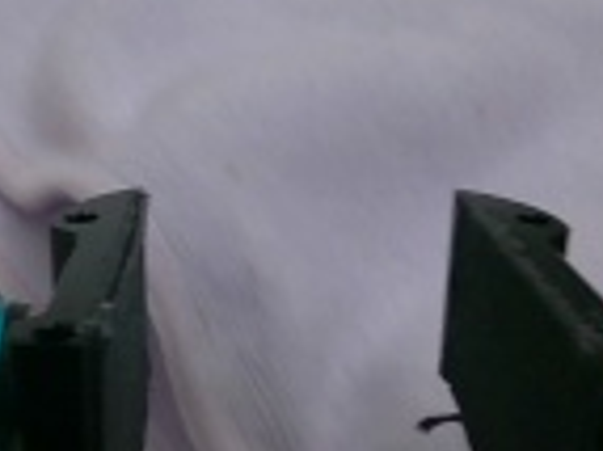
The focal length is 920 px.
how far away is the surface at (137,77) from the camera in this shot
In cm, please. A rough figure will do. 17 cm
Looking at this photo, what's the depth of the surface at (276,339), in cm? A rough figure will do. 14 cm
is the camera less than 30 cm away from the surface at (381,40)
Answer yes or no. yes
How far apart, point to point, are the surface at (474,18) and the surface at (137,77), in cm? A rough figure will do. 9 cm
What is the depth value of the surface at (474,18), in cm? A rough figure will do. 22 cm
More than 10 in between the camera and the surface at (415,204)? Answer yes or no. no
